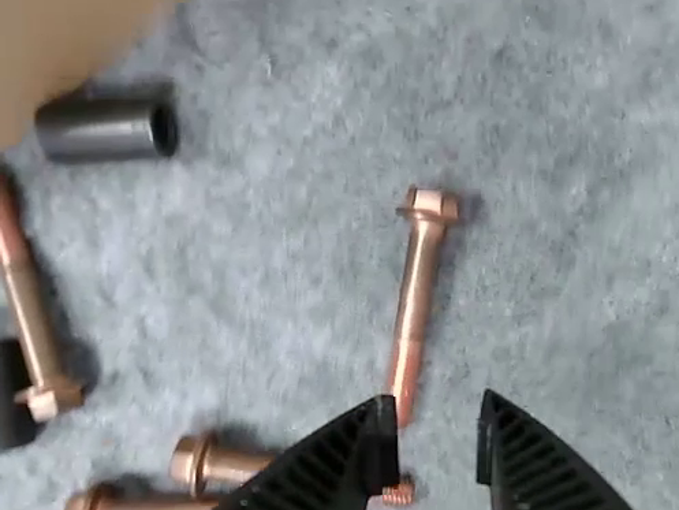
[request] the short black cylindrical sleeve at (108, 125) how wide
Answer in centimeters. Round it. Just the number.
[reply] 2
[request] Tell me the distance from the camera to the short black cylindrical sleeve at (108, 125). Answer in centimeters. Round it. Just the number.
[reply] 19
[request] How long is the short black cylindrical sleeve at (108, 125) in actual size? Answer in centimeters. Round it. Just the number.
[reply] 4
